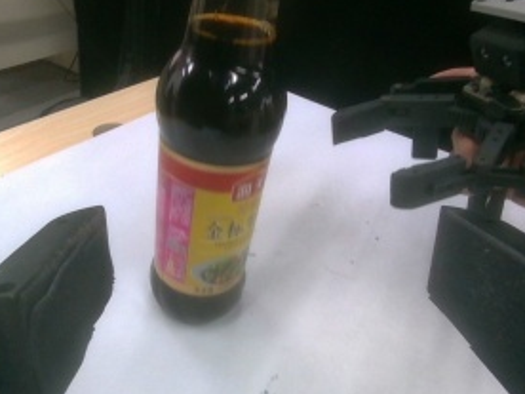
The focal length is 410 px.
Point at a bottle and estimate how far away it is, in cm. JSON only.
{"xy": [219, 155], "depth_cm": 19.4}
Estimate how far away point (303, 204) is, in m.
0.407
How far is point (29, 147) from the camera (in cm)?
44.9
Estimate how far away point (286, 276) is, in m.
0.328
